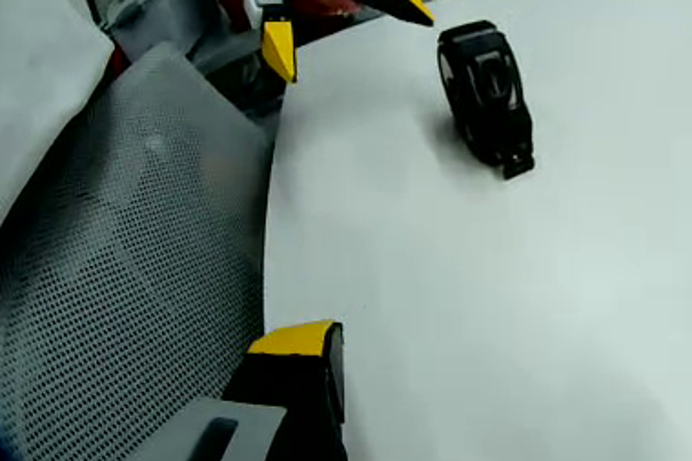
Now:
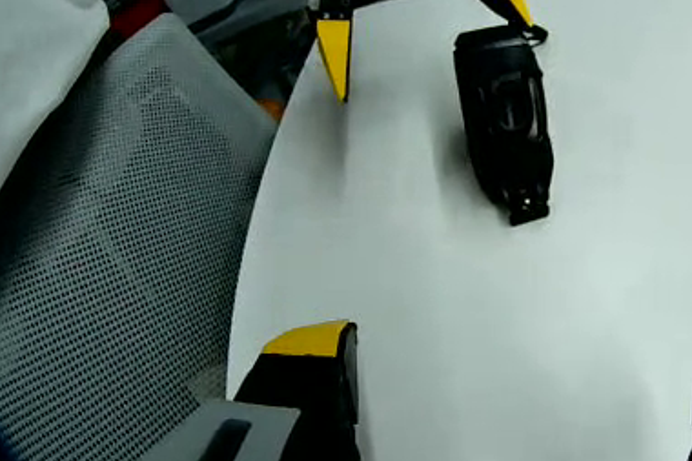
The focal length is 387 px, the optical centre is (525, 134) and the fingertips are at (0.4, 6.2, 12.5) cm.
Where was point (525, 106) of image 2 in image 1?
[505, 78]
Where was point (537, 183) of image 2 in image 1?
[521, 142]
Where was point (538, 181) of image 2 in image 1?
[521, 139]
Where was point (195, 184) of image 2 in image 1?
[204, 200]
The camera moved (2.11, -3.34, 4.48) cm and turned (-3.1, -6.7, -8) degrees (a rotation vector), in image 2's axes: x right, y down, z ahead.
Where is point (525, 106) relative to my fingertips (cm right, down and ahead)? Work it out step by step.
In image 1: (505, 78)
Lens distortion: small
Corrected for the turn = (505, 78) rotated by (3.1, 6.7, 8) degrees = (560, 57)
Shift in y = 57 - 106 = -49 px
Pixels from centre = 57 - 134 = -77 px
Depth = (focal length * move down - pixels from centre * move ahead) / shift = (387 * (-3.34) - (-77) * 4.48) / (-49) = (-1292.58 - (-344.96)) / (-49) = -947.62 / (-49) = 19.3 cm
Right of the camera = (x - centre x) * depth / focal length = (525 - 525) * 19.3 / 387 = 0.0 cm
Down from the camera = (y - centre y) * depth / focal length = (106 - 134) * 19.3 / 387 = -1.4 cm
From the fingertips = (right, down, depth) - fingertips = (0.0, -1.4, 19.3) - (0.4, 6.2, 12.5) = (-0.4, -7.6, 6.8) cm
If I closed now, would that point be between the fingertips? no
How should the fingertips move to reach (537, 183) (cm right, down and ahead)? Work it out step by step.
In image 1: (521, 142)
Lens distortion: small
Corrected for the turn = (521, 142) rotated by (3.1, 6.7, 8) degrees = (567, 124)
Shift in y = 124 - 183 = -59 px
Pixels from centre = 124 - 134 = -10 px
Depth = (focal length * move down - pixels from centre * move ahead) / shift = (387 * (-3.34) - (-10) * 4.48) / (-59) = (-1292.58 - (-44.8)) / (-59) = -1247.78 / (-59) = 21.1 cm
Right of the camera = (x - centre x) * depth / focal length = (537 - 525) * 21.1 / 387 = 0.7 cm
Down from the camera = (y - centre y) * depth / focal length = (183 - 134) * 21.1 / 387 = 2.7 cm
From the fingertips = (right, down, depth) - fingertips = (0.7, 2.7, 21.1) - (0.4, 6.2, 12.5) = (0.3, -3.5, 8.6) cm
If I closed now, would that point be between the fingertips? no
